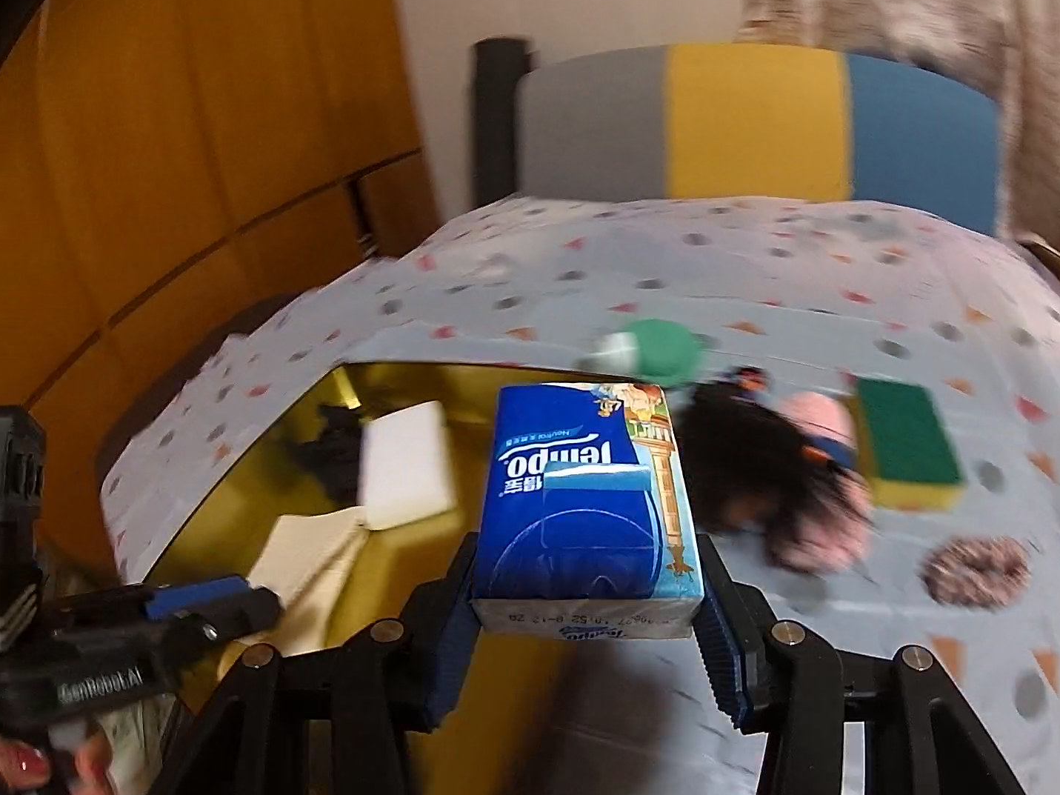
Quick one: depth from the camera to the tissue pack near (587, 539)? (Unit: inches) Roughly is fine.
4 in
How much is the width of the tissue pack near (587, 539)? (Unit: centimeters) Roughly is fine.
5 cm
